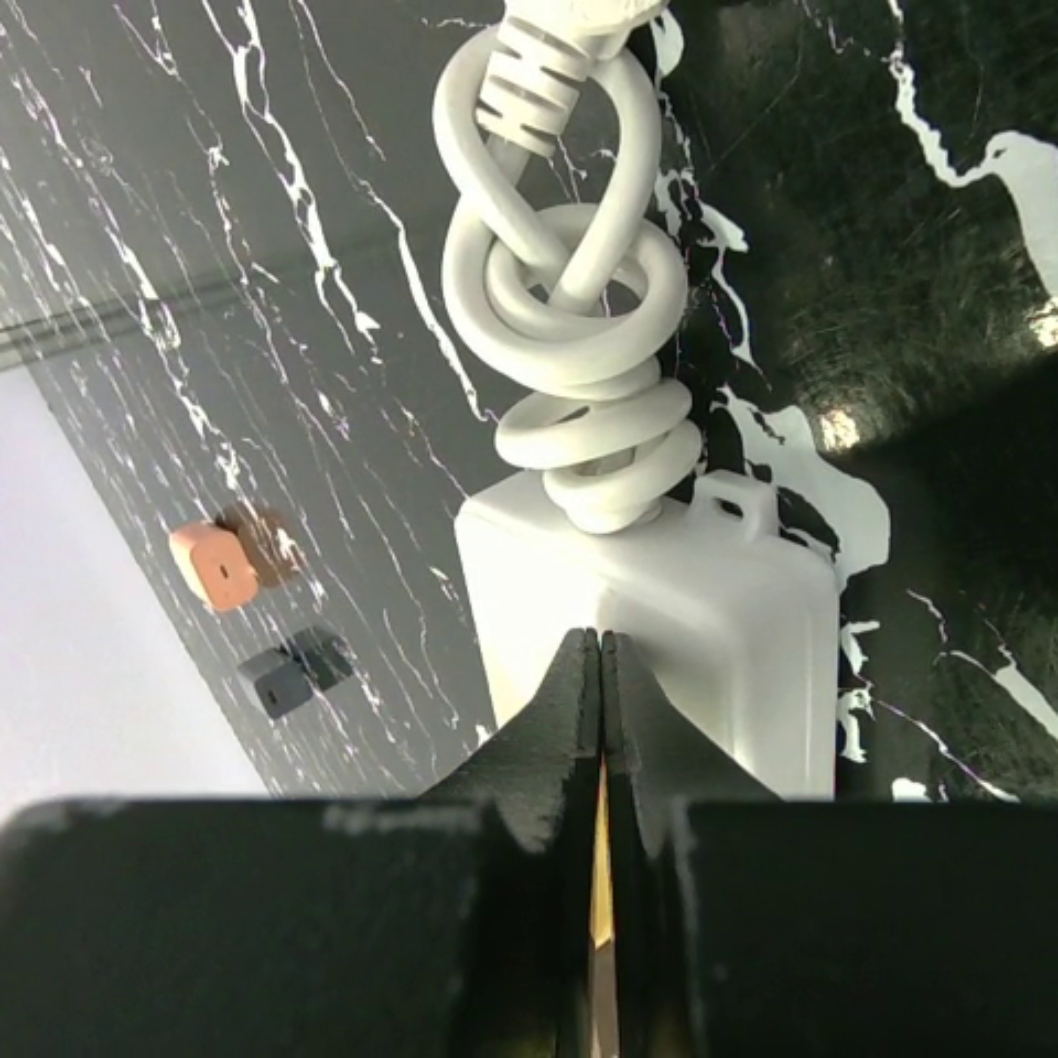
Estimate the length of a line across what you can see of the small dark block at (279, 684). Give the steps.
Actual span ≈ 3.8 cm
Edges: (257, 654), (295, 706)
Span in pixels = sqrt((295 - 257)^2 + (706 - 654)^2) = 64 px
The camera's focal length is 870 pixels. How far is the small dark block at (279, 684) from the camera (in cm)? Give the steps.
Distance from the camera = focal length * actual span / span in pixels = 870 * 3.8 / 64 = 51.7 cm
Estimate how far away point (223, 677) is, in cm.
74.3
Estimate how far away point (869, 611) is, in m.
0.147
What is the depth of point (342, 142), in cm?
20.6
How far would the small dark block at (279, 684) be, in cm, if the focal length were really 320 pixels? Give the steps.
Distance from the camera = focal length * actual span / span in pixels = 320 * 3.8 / 64 = 19.0 cm
